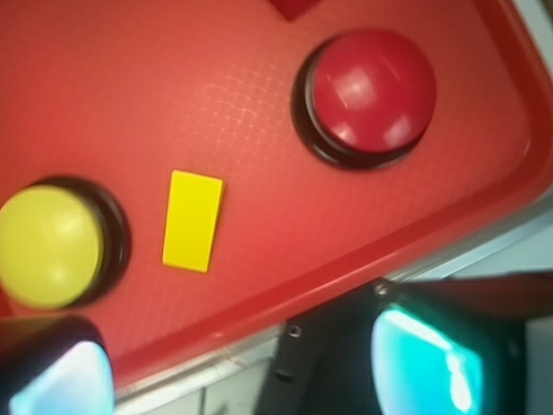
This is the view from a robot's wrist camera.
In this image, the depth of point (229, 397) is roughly 24.2 centimetres.
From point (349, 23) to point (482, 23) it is 9.1 centimetres.
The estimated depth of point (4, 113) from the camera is 22.9 centimetres.
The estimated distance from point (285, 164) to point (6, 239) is 17.4 centimetres.
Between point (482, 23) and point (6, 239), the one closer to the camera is point (6, 239).
